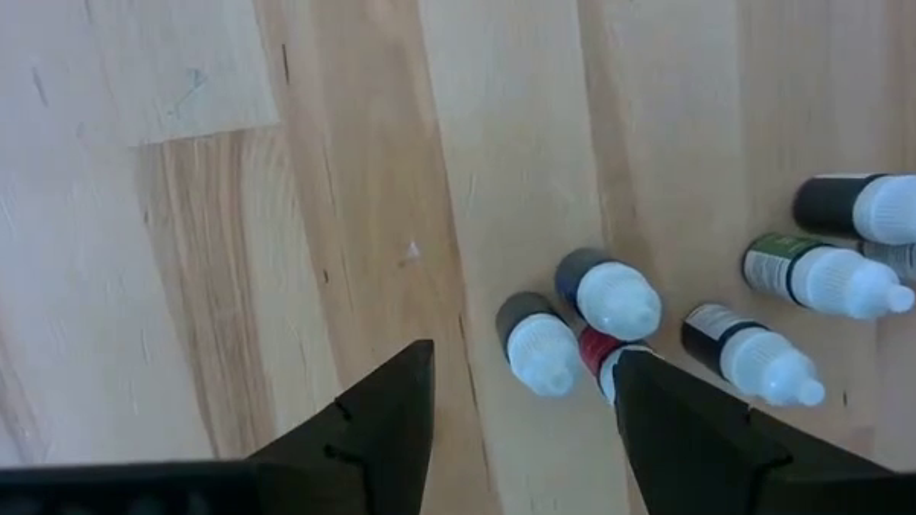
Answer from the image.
- Tell me if the fingertips are on the left or right side of the white-capped dropper bottle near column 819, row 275 as seen in the image.
1. right
2. left
- 2
- Is the gripper's alignment error with respect to the white cap near column 619, row 302 at most 50 millimeters?
1. No
2. Yes
- 2
